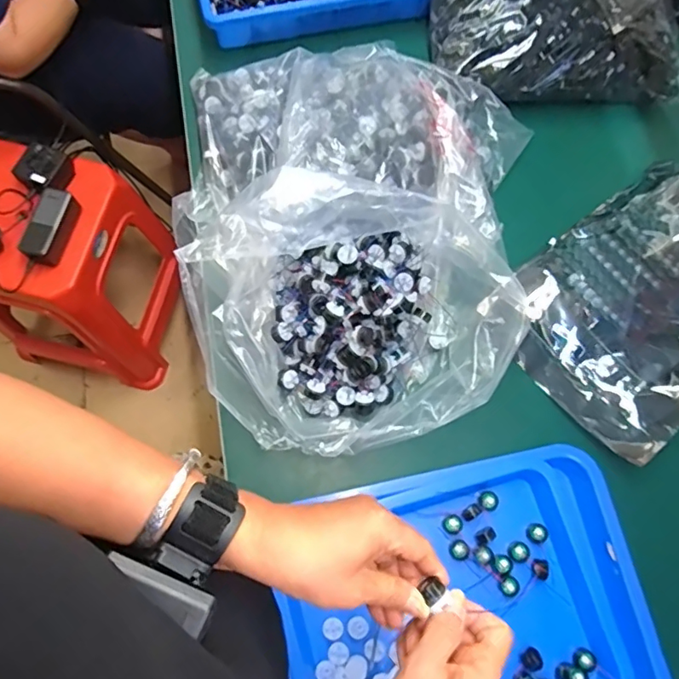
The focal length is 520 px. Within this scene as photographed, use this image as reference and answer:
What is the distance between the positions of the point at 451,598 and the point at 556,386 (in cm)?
36.9

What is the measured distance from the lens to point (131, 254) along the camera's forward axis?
56.81 inches

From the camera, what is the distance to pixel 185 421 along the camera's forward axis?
1.350m

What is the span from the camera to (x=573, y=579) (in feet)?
1.858

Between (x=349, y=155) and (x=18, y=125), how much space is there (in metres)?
0.815

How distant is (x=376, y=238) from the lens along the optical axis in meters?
0.593

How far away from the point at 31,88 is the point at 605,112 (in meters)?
0.977

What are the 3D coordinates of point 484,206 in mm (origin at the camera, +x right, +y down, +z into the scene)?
(166, -152, 618)

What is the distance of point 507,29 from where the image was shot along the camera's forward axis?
2.279 feet

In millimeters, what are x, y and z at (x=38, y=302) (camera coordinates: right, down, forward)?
(-555, -67, 946)

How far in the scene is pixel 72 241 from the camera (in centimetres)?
96.2

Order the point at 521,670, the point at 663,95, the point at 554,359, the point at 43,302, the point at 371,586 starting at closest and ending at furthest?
the point at 371,586
the point at 521,670
the point at 554,359
the point at 663,95
the point at 43,302

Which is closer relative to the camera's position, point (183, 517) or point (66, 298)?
point (183, 517)

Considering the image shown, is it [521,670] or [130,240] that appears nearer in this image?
[521,670]

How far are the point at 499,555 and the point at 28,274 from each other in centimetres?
88.6

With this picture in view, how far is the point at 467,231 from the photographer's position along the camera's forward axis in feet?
1.995

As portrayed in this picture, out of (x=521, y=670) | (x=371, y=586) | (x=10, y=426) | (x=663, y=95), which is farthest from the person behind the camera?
(x=663, y=95)

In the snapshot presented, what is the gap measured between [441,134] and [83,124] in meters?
0.808

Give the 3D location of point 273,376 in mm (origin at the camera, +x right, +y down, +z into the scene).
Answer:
(-76, 42, 583)

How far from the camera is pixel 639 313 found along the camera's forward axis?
657mm

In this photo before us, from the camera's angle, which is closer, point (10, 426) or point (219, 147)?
point (10, 426)

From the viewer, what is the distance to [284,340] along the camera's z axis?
1.938 feet

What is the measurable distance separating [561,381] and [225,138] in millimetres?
517
